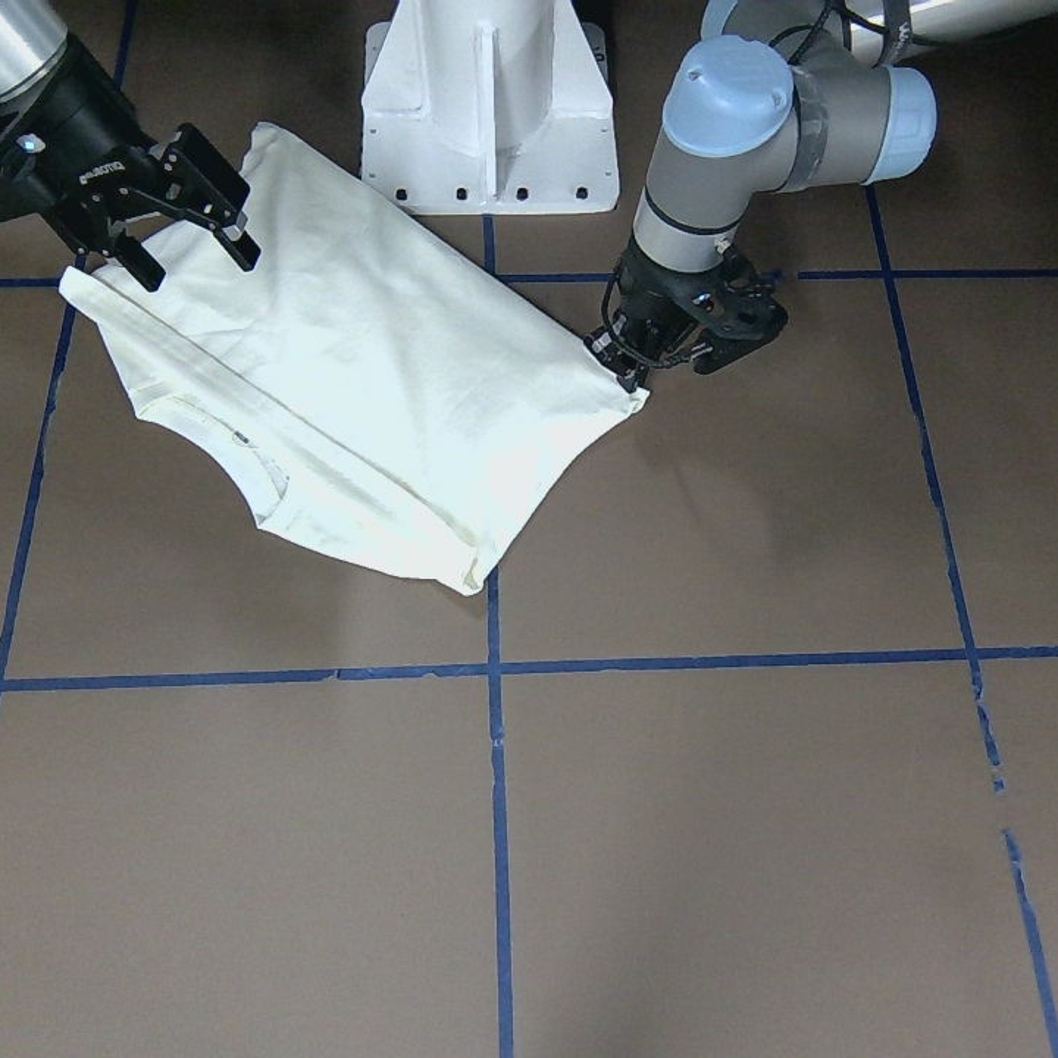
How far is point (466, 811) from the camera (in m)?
0.786
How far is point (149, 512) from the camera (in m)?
0.879
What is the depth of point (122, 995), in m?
0.722
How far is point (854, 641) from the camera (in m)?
0.853
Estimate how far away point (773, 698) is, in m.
0.836
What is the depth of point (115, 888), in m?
0.752
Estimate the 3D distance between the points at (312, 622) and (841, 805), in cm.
45.3
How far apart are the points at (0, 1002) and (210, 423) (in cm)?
47.7
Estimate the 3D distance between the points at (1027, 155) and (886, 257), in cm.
23.0
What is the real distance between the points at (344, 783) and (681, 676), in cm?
28.3
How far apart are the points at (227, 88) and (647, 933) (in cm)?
93.9
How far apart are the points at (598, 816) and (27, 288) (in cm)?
72.6
